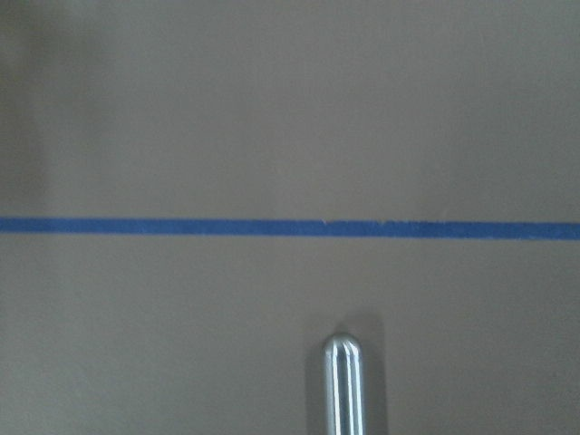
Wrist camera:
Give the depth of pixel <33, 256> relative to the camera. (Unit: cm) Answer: 27.4 cm
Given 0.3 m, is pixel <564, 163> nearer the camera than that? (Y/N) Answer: Y
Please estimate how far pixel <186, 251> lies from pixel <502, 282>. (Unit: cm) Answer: 18.9 cm
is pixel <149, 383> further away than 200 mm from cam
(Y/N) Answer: Y
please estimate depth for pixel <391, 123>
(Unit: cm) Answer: 24.2 cm
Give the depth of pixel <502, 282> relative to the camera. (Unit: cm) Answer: 24.2 cm
